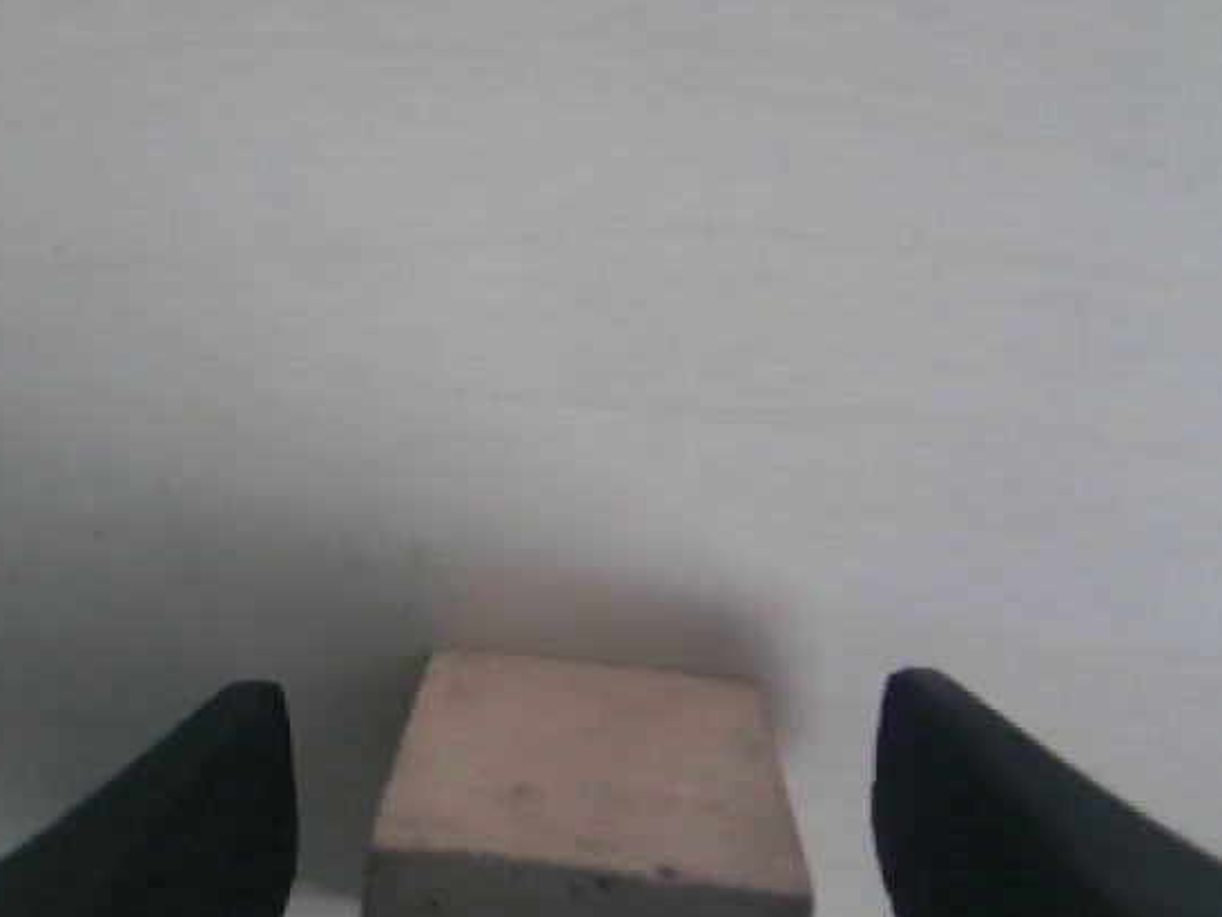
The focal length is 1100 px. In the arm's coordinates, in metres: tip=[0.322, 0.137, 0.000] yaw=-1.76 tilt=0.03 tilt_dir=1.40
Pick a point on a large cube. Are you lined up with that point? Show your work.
Large cube: pixel (587, 862)
Spot straight below the gripper: (586, 762)
Offset right in the picture ~ 0.000 m
Offset up in the picture ~ 0.006 m, ignoring height (the point only appears below the landing spot because of the viewpoint)
Picture right, in the arm's axes = (cos(yaw), sin(yaw)) = (cos(-1.76), sin(-1.76)) = (-0.188, -0.982)
Picture up, in the arm's axes = (-sin(yaw), cos(yaw)) = (0.982, -0.188)
Move = offset right * picture right + offset up * picture up = 0.000 * (-0.188, -0.982) + 0.006 * (0.982, -0.188) = (0.006, -0.001) m
Goal = tip + move = (0.322, 0.137) + (0.006, -0.001) = (0.328, 0.136) m
Distance to move = sqrt(0.006**2 + (-0.001)**2) = 0.006 m
Lined up (within 0.02 m)? 0.006 < 0.02, so yes
